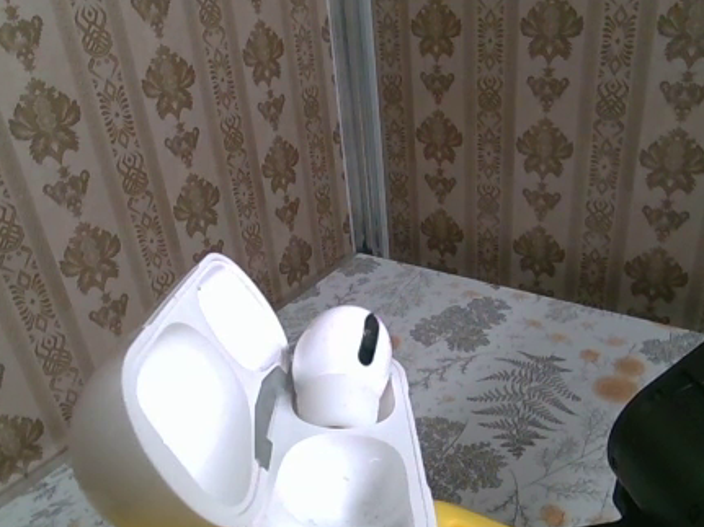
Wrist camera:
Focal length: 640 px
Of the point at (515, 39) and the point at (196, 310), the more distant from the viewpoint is the point at (515, 39).
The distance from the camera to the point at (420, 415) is 24 inches.
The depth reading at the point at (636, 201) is 29 inches.
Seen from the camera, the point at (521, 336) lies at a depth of 28 inches.
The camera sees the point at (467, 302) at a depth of 31 inches.
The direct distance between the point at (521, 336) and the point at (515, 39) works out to 13 inches.
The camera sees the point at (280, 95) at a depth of 31 inches.
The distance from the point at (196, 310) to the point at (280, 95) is 29 inches.
